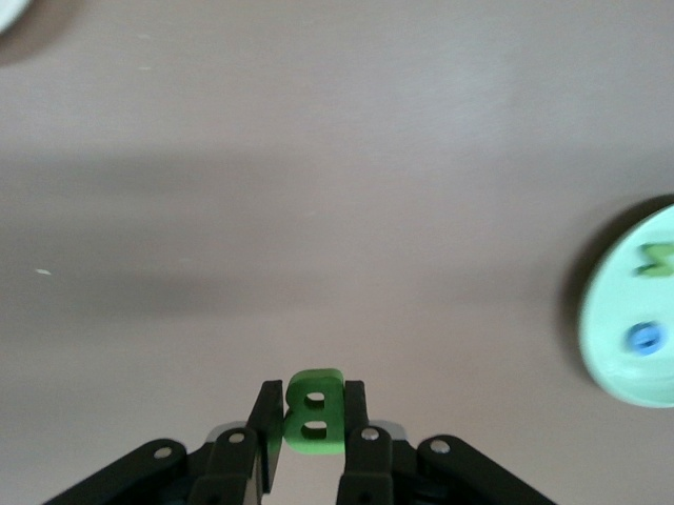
- Need depth of point (640, 132) from the camera.
- 12.8 inches
- Is point (654, 391) located more distant from the camera compared to point (157, 194)?
- yep
- i need the depth for point (129, 286)
- 12.8 inches
- From this vantage point, how far off is point (143, 48)?
- 10.9 inches
- Point (232, 133): less than 20 inches from camera?
- yep
- At what distance from the camera does point (464, 25) appear?
- 11.5 inches
